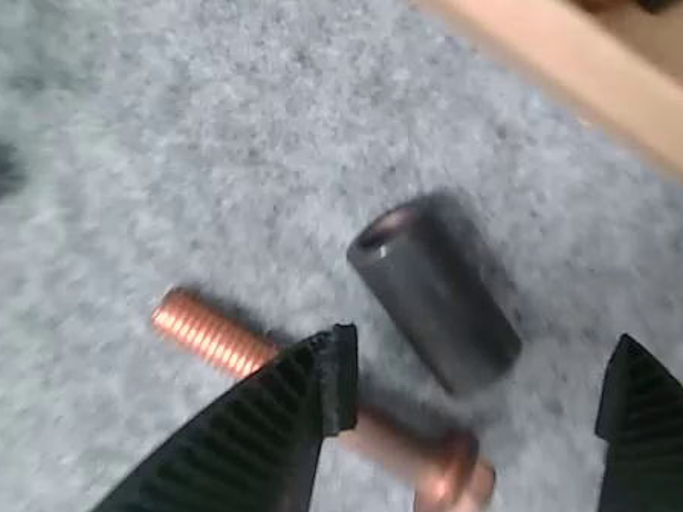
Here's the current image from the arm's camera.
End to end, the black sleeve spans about 4 centimetres.
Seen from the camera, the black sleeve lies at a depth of 12 centimetres.
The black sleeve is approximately 2 centimetres in width.
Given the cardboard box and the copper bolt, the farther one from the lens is the copper bolt.
